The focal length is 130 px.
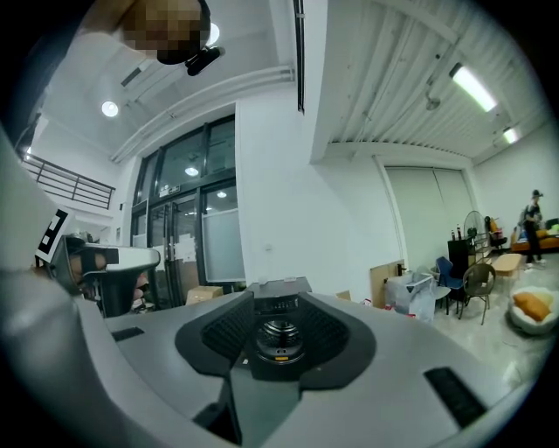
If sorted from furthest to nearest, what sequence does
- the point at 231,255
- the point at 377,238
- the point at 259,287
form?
the point at 231,255, the point at 377,238, the point at 259,287

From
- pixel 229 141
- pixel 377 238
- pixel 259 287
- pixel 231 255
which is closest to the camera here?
pixel 259 287

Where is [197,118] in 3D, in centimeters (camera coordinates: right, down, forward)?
(-185.8, -247.9, 224.0)

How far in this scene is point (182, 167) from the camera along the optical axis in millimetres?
2390

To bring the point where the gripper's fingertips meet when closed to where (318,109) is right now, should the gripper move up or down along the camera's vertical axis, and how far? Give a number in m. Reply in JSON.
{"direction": "up", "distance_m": 1.087}

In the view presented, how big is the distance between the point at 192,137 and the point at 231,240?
2.77 metres

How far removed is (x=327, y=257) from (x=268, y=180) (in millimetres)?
1289

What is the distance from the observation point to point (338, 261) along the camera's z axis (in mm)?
1547

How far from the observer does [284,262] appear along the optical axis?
1.61 m

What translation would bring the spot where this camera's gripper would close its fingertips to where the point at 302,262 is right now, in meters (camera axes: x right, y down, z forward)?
(0.304, 0.389, 1.484)

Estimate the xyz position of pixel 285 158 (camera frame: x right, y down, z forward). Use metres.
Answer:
(0.095, -0.993, 1.812)

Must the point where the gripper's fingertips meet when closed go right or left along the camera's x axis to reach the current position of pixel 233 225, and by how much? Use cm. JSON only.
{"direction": "left", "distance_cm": 72.7}

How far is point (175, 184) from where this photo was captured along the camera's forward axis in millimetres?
2336

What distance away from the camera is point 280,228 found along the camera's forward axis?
1.68 metres

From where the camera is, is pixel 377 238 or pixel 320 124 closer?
pixel 320 124

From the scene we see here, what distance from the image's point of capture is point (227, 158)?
7.669ft

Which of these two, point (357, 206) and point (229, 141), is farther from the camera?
point (229, 141)

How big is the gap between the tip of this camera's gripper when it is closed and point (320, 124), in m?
1.52

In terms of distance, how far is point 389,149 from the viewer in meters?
1.61

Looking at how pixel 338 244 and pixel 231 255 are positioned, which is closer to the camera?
pixel 338 244

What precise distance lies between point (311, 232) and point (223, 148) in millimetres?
2441

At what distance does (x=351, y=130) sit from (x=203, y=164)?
8.657 feet

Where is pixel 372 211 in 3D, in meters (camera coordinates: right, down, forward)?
(1.291, -0.208, 1.588)

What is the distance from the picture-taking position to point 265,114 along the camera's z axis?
6.567ft

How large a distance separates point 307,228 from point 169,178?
313.1 centimetres

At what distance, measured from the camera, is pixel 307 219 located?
165.9cm

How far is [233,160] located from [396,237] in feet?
9.92
